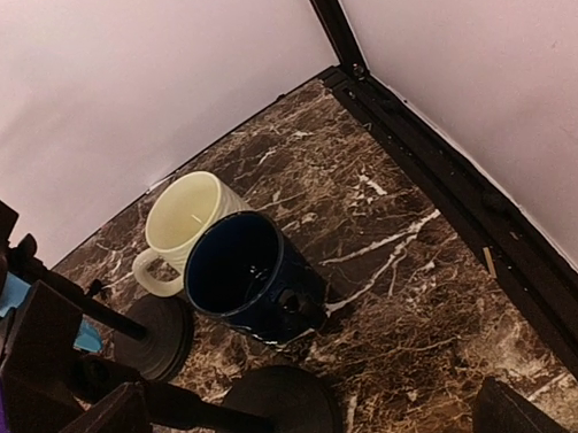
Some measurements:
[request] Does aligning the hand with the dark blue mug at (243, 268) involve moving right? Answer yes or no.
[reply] No
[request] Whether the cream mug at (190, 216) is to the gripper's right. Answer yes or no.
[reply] No
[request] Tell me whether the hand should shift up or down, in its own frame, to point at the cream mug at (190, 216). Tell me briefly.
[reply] Shift down.
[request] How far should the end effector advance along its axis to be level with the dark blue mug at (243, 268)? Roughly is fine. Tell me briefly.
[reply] 22 cm or so.
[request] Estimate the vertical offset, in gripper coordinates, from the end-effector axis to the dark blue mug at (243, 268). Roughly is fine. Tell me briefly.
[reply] Move 10 cm down.
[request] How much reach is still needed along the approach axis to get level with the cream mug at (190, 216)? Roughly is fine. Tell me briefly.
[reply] 29 cm more.
